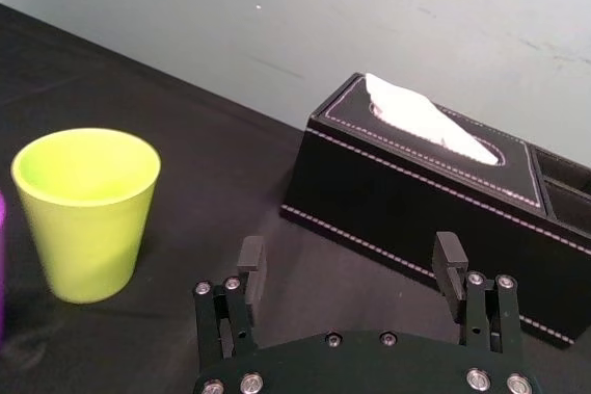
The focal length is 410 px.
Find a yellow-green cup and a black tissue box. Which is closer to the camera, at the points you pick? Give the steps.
Yellow-green cup: pixel (86, 208), depth: about 17.8 cm
Black tissue box: pixel (465, 197), depth: about 27.3 cm
Compare the depths: 17.8 < 27.3
Closer to the camera: yellow-green cup
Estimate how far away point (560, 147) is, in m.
0.623
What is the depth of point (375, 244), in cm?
31.4
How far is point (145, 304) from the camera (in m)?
0.237
